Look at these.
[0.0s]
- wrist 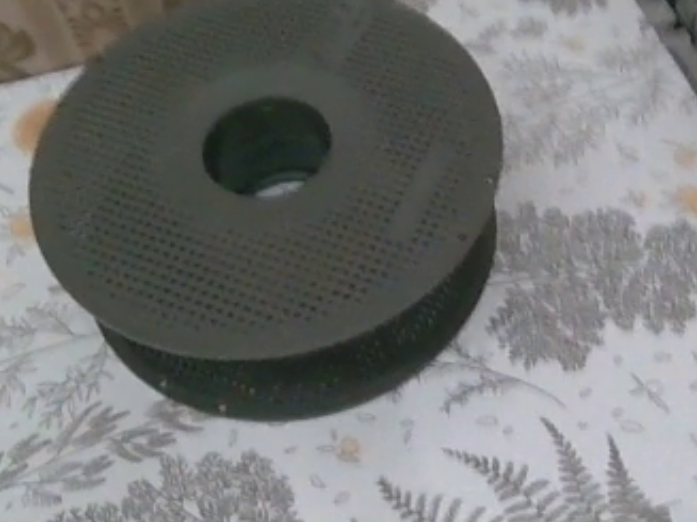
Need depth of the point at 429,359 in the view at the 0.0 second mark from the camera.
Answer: It's 14.3 inches away.
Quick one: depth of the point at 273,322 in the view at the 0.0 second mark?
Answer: The depth is 12.1 inches.
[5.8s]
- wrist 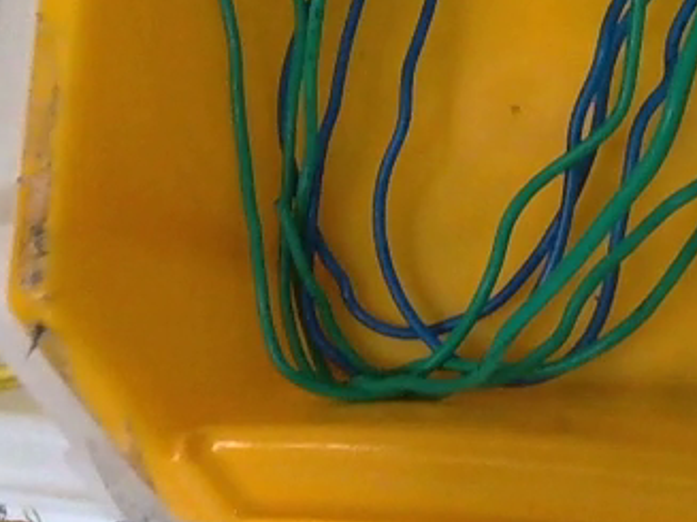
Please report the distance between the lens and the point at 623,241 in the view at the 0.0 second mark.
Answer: It's 15.3 inches away.
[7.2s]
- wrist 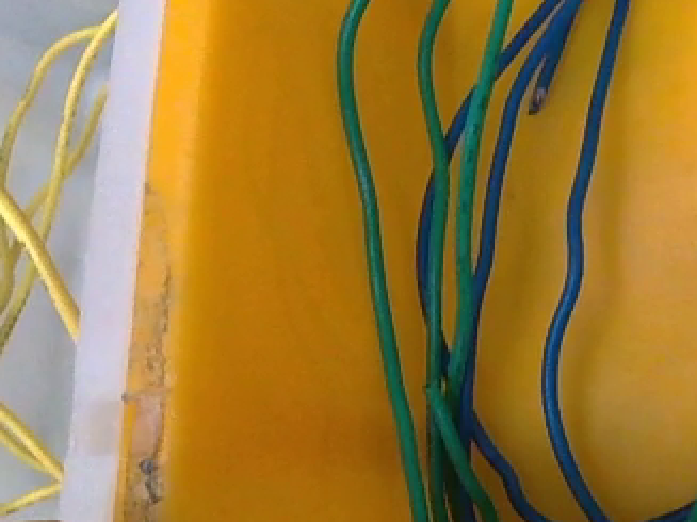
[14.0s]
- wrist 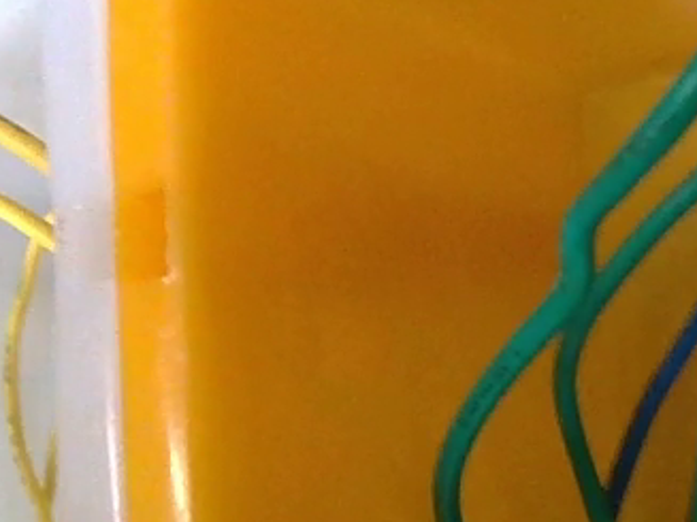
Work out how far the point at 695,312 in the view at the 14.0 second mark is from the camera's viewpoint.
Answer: Its depth is about 4.0 inches.
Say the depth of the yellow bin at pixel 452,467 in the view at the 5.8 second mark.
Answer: About 5.2 inches.
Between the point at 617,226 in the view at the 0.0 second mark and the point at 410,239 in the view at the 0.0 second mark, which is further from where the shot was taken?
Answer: The point at 617,226 in the view at the 0.0 second mark.
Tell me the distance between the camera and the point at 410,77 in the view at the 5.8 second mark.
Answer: Its depth is about 7.6 inches.
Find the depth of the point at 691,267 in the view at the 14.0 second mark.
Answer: Roughly 4.2 inches.
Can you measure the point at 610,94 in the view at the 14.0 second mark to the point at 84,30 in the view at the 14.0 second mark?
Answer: Around 2.8 inches.
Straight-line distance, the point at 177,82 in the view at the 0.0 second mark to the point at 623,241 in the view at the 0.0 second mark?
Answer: ~8.6 inches
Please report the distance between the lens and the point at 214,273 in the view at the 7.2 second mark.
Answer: 4.5 inches.
